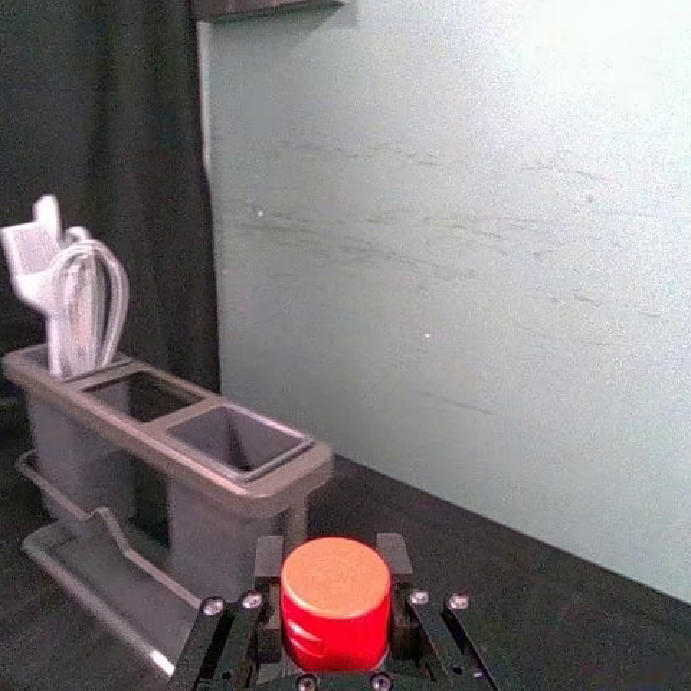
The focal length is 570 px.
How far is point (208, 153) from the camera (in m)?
0.996
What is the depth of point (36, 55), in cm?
81.8
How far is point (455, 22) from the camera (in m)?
0.683
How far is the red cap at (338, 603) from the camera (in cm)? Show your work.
Physical size ≈ 2.5 cm
Opposite edges: (281, 603), (389, 603)
Apparent size = 389 − 281 = 108 px
Distance from the camera = focal length × physical size ÷ apparent size = 570 × 2.5 ÷ 108 = 13.2 cm
